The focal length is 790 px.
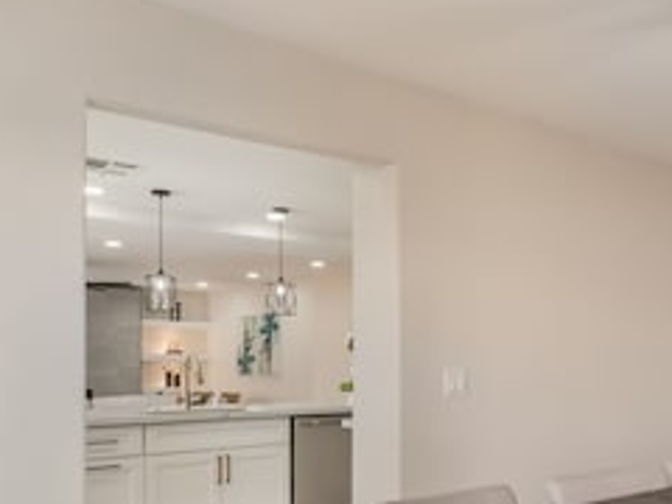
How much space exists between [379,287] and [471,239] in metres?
0.50

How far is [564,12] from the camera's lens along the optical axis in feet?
9.04

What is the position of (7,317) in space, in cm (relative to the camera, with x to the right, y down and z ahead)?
(-93, 22, 268)

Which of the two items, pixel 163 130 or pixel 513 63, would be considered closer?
pixel 513 63

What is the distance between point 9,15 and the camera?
9.11 ft

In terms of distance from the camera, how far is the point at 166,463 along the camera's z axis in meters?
4.75

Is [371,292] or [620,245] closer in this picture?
[371,292]

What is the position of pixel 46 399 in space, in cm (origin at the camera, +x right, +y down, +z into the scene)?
(-84, 47, 269)

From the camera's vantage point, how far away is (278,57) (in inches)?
127

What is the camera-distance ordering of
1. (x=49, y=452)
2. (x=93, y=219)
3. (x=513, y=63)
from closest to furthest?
1. (x=49, y=452)
2. (x=513, y=63)
3. (x=93, y=219)

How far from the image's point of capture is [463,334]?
354 centimetres

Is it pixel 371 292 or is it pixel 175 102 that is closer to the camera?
pixel 175 102

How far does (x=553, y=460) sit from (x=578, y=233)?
1198 mm

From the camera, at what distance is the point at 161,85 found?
2961 mm

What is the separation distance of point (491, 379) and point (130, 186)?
3.14 m

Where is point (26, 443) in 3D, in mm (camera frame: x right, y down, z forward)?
(-890, 597, 2650)

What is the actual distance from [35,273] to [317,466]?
2943 millimetres

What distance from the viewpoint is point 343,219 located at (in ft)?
22.2

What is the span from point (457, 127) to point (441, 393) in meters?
1.21

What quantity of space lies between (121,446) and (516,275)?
2371mm

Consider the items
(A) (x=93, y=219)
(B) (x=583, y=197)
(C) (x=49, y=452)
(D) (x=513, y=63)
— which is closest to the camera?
(C) (x=49, y=452)

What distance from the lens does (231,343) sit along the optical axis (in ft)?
39.8

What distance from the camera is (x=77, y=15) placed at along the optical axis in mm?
2868
